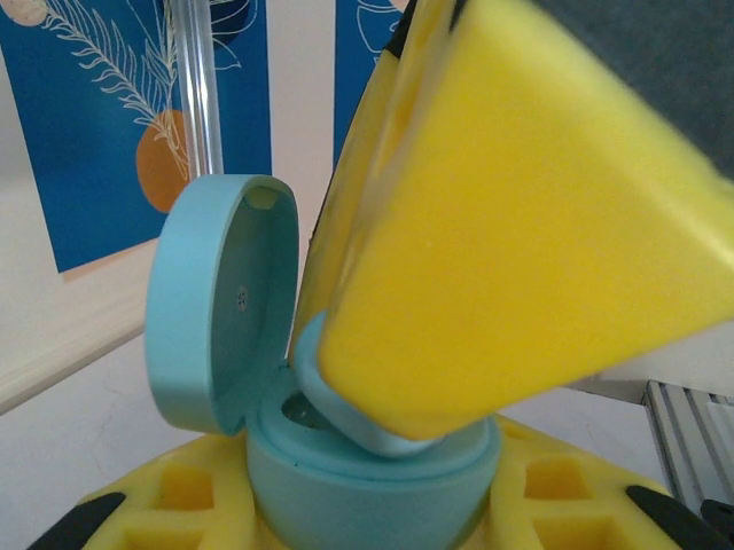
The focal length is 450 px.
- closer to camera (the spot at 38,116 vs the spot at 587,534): The spot at 587,534
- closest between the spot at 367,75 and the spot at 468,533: The spot at 468,533
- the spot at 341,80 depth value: 25.5 inches
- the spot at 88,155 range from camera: 23.0 inches
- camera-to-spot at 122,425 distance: 19.9 inches
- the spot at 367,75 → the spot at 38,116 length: 16.1 inches
